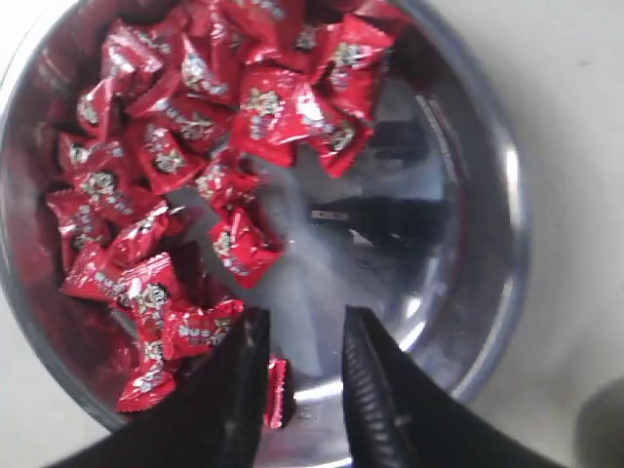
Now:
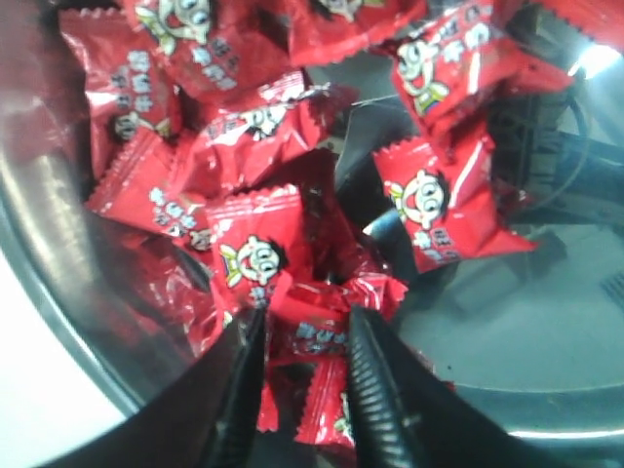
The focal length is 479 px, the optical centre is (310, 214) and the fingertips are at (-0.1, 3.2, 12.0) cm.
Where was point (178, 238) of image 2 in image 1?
[112, 299]
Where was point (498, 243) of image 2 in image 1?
[260, 253]
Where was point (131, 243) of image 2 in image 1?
[91, 320]
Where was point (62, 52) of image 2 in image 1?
[46, 212]
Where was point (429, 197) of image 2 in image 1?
[225, 241]
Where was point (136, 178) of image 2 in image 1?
[86, 269]
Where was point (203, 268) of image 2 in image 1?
[132, 324]
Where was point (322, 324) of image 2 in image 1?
[192, 325]
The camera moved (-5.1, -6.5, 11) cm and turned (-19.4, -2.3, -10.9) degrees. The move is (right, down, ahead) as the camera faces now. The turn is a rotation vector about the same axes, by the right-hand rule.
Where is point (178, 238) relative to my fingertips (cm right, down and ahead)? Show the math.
Match in image 1: (112, 299)
Lens distortion: small
Corrected for the turn = (112, 299) rotated by (19.4, 2.3, 10.9) degrees = (135, 99)
Shift in y = 99 − 238 = -139 px
Pixels from centre = 99 − 214 = -115 px
Depth = (focal length × move down − pixels from centre × move ahead) / shift = (479 × (-6.5) − (-115) × 11) / (-139) = (-3113.5 − (-1265)) / (-139) = -1848.5 / (-139) = 13.3 cm
Right of the camera = (x − centre x) × depth / focal length = (178 − 310) × 13.3 / 479 = -3.7 cm
Down from the camera = (y − centre y) × depth / focal length = (238 − 214) × 13.3 / 479 = 0.7 cm
From the fingertips = (right, down, depth) − fingertips = (-3.7, 0.7, 13.3) − (-0.1, 3.2, 12.0) = (-3.6, -2.5, 1.3) cm
Between the fingers? no
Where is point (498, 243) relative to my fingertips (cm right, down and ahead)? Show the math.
Match in image 1: (260, 253)
Lens distortion: small
Corrected for the turn = (260, 253) rotated by (19.4, 2.3, 10.9) degrees = (287, 80)
Shift in x = 287 − 498 = -211 px
Pixels from centre = 287 − 310 = -23 px
Depth = (focal length × move right − pixels from centre × move ahead) / shift = (479 × (-5.1) − (-23) × 11) / (-211) = (-2442.9 − (-253)) / (-211) = -2189.9 / (-211) = 10.4 cm
Right of the camera = (x − centre x) × depth / focal length = (498 − 310) × 10.4 / 479 = 4.1 cm
Down from the camera = (y − centre y) × depth / focal length = (243 − 214) × 10.4 / 479 = 0.6 cm
From the fingertips = (right, down, depth) − fingertips = (4.1, 0.6, 10.4) − (-0.1, 3.2, 12.0) = (4.2, -2.6, -1.6) cm
Between the fingers? no
